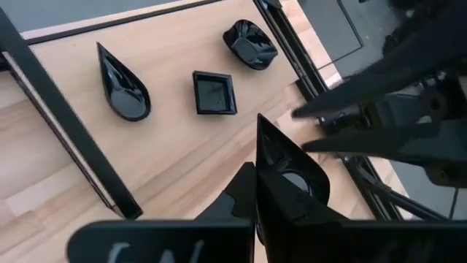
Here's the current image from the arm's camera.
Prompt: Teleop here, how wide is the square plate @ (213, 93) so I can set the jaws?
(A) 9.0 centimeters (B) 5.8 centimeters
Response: B

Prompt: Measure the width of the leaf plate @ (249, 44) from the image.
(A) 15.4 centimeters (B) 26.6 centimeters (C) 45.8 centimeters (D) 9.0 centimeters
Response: D

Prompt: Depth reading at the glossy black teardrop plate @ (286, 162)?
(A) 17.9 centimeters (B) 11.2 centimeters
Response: B

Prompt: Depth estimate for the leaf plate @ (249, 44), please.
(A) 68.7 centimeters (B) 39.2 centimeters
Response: B

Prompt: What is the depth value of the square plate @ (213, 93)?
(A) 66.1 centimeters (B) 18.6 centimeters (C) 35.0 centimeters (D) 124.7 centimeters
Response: C

